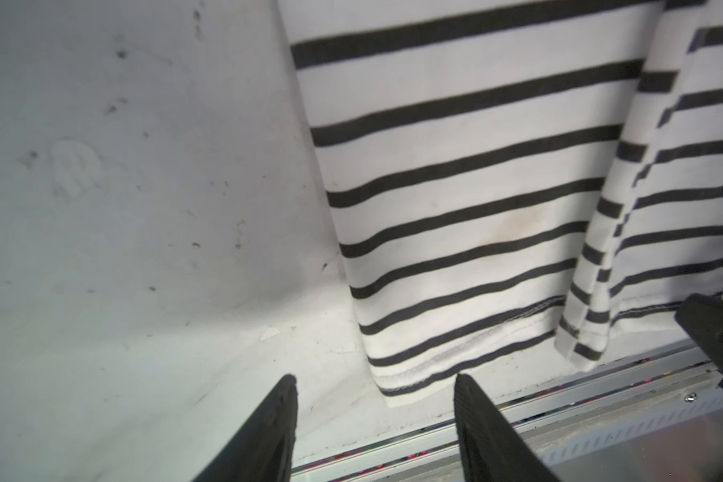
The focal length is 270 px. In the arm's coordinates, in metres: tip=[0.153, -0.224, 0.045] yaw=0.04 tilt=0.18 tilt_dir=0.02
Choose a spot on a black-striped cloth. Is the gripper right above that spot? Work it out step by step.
Black-striped cloth: at (520, 226)
Where the gripper would land: (364, 329)
Error right in the image ≈ 0.065 m
Error up in the image ≈ 0.041 m
Image right, in the arm's axes = (cos(yaw), sin(yaw)) = (cos(0.04), sin(0.04)) = (0.999, 0.040)
Image up, in the arm's axes = (-sin(yaw), cos(yaw)) = (-0.040, 0.999)
Move = error right × image right + error up × image up = 0.065 × (0.999, 0.040) + 0.041 × (-0.040, 0.999) = (0.063, 0.044) m
Goal = tip + move = (0.153, -0.224) + (0.063, 0.044) = (0.216, -0.180) m
Distance to move = √(0.063² + 0.044²) = 0.077 m
Lined up (within 0.02 m)? 0.077 ≥ 0.02, so no
